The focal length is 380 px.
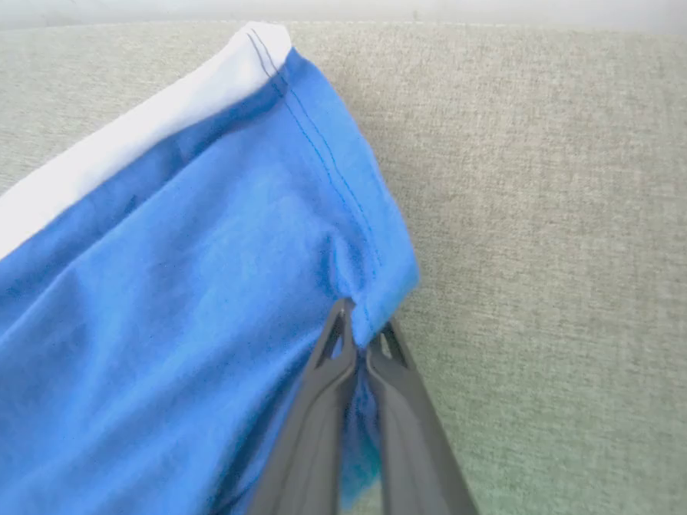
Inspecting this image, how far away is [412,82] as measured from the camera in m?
0.176

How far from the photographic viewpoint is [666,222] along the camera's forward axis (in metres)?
0.128

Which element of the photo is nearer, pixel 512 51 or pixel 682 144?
pixel 682 144

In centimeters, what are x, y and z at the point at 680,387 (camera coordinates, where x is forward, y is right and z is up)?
(10.9, 10.4, -4.0)

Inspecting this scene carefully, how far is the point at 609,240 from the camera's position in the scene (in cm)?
12.9

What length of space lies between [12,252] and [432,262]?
6.43 inches

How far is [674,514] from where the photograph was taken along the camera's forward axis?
0.326ft

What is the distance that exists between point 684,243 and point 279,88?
16.2 cm

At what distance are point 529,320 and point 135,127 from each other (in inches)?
6.51

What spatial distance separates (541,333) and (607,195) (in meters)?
0.060

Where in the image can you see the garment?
[141,331]

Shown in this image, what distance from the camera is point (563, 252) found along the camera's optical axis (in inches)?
5.14

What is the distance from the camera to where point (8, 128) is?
0.221 meters

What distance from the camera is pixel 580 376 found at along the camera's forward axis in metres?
0.116

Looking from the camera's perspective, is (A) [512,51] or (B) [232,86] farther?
(A) [512,51]

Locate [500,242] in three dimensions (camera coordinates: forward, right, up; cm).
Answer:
(13.6, 5.7, 0.5)

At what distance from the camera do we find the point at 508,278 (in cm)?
13.1
